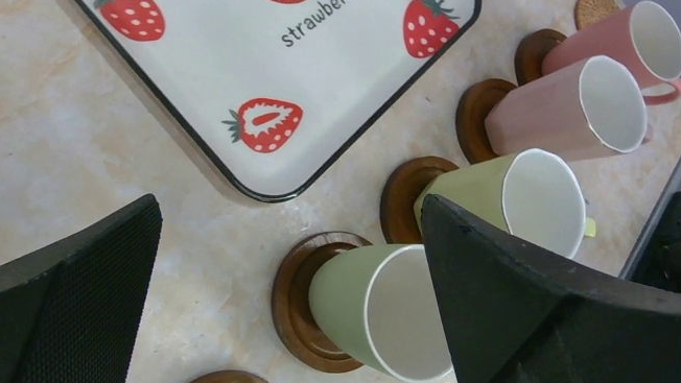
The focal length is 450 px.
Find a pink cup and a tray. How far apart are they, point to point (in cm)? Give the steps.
Pink cup: pixel (573, 114), depth ≈ 35.5 cm
Tray: pixel (278, 6), depth ≈ 40.2 cm
Difference in the image plane ≈ 25.6 cm
Depth difference = 40.2 - 35.5 = 4.7 cm
Straight-line distance = sqrt(difference in the image plane^2 + depth difference^2) = sqrt(25.6^2 + 4.7^2) = 26.0 cm
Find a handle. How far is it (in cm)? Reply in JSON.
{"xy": [675, 82], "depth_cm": 44.4}
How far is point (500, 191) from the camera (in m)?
0.302
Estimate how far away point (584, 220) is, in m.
0.325
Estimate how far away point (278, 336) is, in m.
0.349
